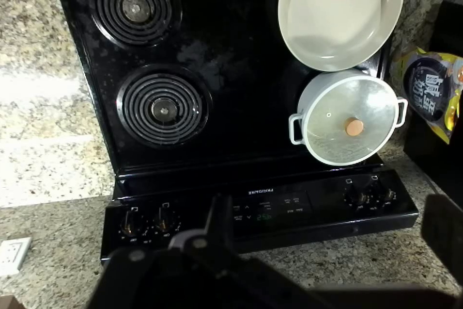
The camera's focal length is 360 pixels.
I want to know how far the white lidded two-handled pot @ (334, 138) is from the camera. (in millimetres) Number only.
882
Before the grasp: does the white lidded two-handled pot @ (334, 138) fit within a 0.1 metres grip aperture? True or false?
False
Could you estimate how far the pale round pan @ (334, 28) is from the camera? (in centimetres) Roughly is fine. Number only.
82
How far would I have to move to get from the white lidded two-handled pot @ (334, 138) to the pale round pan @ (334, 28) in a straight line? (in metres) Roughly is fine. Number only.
0.25
